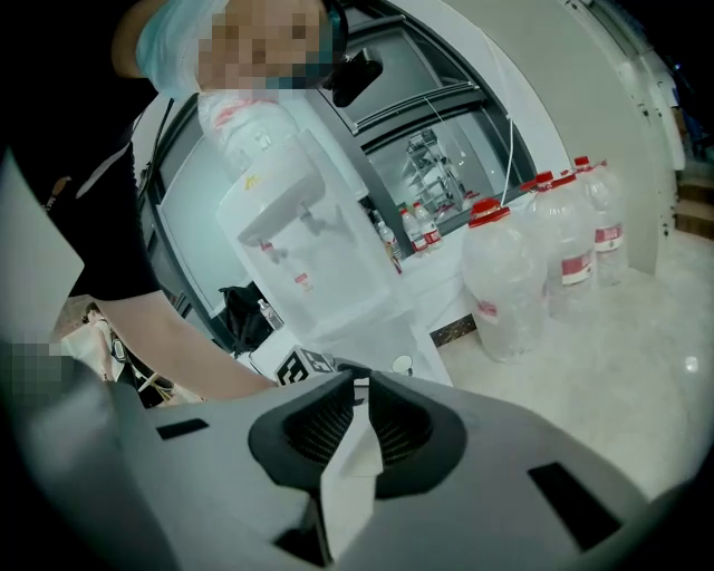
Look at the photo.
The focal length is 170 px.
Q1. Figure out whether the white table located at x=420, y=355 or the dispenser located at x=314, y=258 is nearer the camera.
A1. the dispenser

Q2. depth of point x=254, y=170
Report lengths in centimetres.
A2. roughly 28.6 centimetres

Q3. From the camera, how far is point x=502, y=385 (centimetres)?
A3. roughly 39.7 centimetres

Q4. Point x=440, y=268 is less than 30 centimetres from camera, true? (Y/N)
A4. N

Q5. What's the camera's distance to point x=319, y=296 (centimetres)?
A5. roughly 40.6 centimetres

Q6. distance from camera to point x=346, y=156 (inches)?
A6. roughly 30.5 inches

